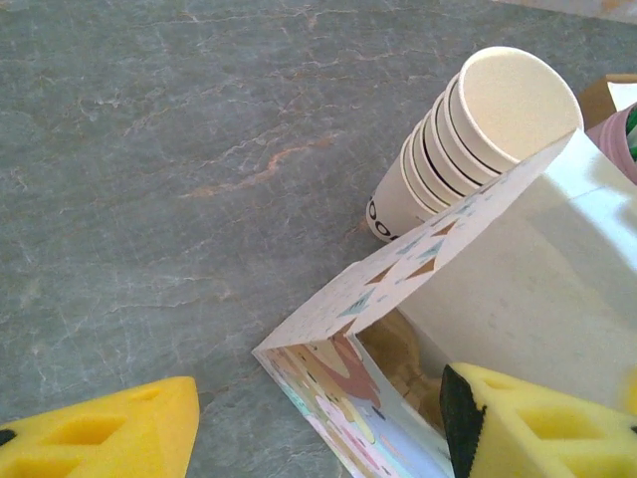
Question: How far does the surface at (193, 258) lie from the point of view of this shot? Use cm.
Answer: Close to 35.7 cm.

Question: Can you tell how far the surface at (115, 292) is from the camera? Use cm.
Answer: 33.3 cm, roughly.

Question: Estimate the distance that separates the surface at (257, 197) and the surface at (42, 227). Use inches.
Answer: It's about 7.4 in.

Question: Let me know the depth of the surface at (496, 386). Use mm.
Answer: It's roughly 79 mm from the lens.

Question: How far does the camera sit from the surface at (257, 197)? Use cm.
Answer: 38.9 cm.

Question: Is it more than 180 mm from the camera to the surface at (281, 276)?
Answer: Yes

